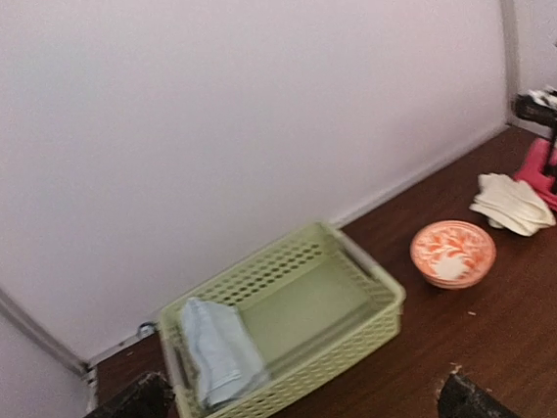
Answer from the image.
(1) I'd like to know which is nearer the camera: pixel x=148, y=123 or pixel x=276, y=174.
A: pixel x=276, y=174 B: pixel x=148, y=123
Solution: B
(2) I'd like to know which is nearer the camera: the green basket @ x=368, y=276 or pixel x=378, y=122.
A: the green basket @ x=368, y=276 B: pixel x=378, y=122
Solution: A
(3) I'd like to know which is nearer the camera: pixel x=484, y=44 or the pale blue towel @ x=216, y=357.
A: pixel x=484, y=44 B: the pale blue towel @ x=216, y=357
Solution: B
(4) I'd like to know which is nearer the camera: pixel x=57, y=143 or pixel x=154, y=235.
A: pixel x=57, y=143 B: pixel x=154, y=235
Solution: A
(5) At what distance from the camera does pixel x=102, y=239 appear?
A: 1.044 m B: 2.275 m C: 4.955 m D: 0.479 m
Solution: D
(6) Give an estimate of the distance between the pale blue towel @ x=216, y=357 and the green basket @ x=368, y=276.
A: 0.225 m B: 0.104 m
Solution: A
